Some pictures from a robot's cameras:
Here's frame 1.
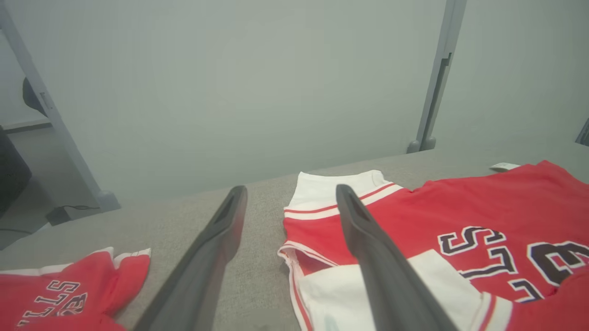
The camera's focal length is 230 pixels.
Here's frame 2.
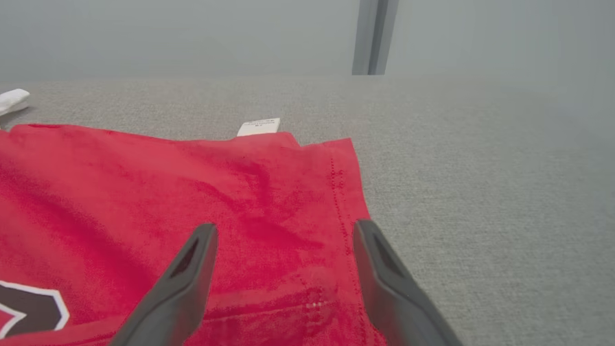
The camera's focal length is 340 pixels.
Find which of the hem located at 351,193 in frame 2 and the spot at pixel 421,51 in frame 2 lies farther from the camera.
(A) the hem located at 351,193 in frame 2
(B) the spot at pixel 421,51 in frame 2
B
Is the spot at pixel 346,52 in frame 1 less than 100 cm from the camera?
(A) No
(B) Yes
B
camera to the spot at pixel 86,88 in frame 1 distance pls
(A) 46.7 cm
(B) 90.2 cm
A
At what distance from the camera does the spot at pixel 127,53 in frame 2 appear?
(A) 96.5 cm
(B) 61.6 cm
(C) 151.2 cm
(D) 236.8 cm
B
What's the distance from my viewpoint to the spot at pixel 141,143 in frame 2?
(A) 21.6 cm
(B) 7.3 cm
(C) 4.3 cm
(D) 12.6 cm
A
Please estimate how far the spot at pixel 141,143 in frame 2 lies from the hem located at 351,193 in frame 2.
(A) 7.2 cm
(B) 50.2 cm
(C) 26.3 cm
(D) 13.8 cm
D
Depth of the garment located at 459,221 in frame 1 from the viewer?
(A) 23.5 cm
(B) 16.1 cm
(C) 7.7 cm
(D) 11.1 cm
A
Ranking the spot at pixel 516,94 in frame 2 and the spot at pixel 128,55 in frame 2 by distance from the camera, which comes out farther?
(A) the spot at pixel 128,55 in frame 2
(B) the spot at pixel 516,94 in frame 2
A
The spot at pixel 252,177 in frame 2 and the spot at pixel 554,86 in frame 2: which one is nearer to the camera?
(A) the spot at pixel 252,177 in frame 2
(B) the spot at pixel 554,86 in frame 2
A
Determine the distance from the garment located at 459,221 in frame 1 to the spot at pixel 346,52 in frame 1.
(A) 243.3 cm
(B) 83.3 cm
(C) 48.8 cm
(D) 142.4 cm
C
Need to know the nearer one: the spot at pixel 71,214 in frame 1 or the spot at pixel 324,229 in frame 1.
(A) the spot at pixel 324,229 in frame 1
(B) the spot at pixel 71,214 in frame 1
A
